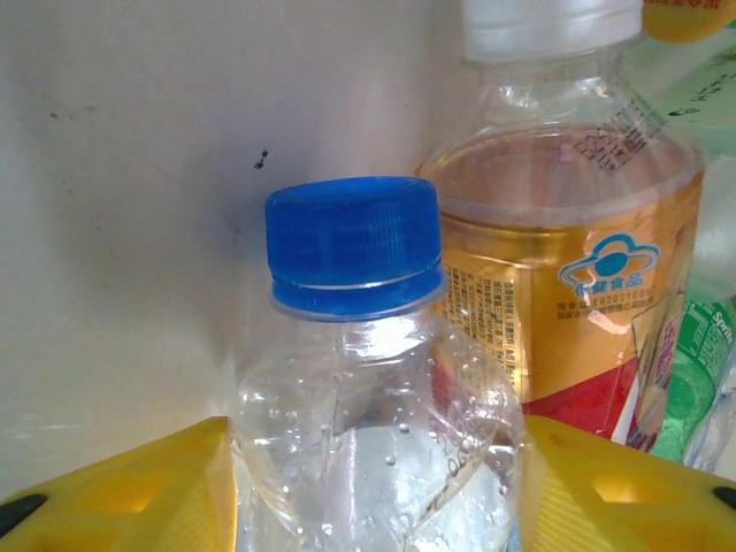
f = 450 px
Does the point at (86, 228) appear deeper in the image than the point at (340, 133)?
nope
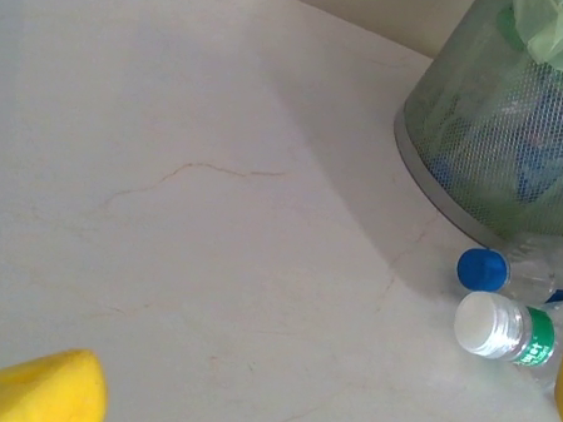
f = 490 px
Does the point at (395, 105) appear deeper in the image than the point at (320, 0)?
nope
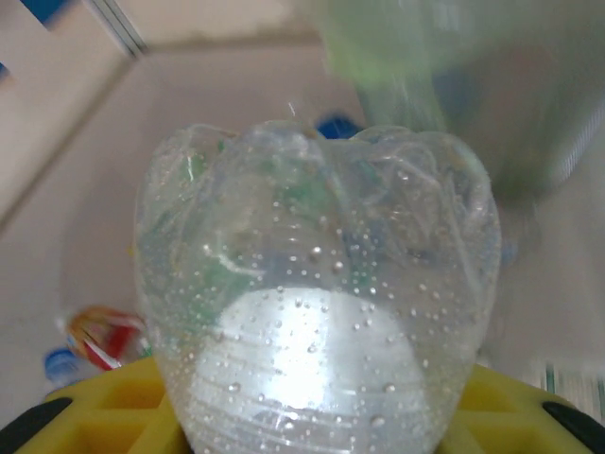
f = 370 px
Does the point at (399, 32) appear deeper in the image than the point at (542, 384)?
nope
